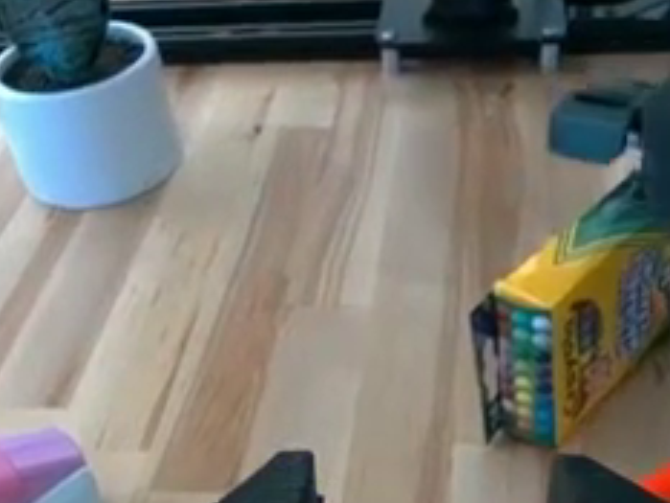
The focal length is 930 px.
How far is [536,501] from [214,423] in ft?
0.490

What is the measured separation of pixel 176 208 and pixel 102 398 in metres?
0.157

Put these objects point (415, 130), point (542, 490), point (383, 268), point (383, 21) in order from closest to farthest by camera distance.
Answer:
point (542, 490)
point (383, 268)
point (415, 130)
point (383, 21)

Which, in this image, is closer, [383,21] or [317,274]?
[317,274]

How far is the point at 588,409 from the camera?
39.8 cm

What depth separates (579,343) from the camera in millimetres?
371

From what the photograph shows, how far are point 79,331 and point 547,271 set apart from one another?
0.824ft

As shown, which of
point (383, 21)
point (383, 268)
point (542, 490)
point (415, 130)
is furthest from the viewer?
point (383, 21)

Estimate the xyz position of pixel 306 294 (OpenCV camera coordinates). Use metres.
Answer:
(-0.015, 0.023, 0.492)

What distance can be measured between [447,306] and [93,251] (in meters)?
0.209

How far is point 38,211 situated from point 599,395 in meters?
0.358

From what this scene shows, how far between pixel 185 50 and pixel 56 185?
19.6 centimetres

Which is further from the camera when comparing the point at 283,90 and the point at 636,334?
the point at 283,90

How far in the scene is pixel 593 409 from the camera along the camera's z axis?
1.334ft

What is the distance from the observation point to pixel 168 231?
0.551m

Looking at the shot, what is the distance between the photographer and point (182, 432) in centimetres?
42.3

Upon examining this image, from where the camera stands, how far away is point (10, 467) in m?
0.346

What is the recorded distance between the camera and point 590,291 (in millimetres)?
367

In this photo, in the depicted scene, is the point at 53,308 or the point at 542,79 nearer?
the point at 53,308

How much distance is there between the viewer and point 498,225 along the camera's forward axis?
52.2 cm

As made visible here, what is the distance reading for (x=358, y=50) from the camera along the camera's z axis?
69.9 cm

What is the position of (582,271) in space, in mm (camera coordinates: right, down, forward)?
(97, 8, 362)

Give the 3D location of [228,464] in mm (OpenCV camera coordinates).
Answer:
(-47, 94, 404)
